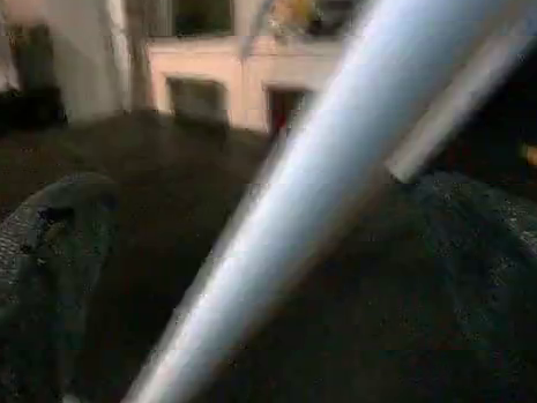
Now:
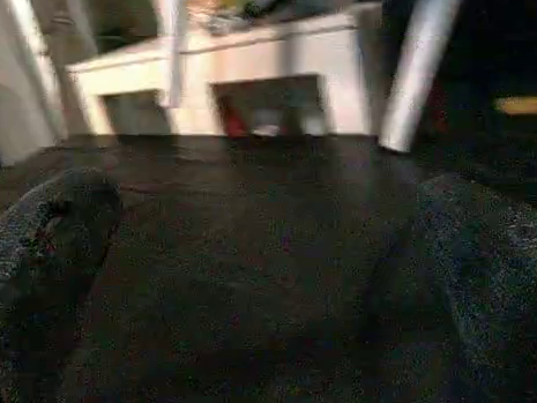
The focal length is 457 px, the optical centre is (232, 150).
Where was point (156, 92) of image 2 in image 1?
[217, 83]
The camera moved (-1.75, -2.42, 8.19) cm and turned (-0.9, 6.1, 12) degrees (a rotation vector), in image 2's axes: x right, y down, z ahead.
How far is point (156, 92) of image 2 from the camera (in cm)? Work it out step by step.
Match in image 1: (217, 83)
Lens distortion: small
Corrected for the turn = (217, 83) rotated by (0.9, -6.1, -12) degrees = (154, 85)
Shift in y = 85 - 92 = -7 px, too small to triangulate
Depth: about 88.5 cm
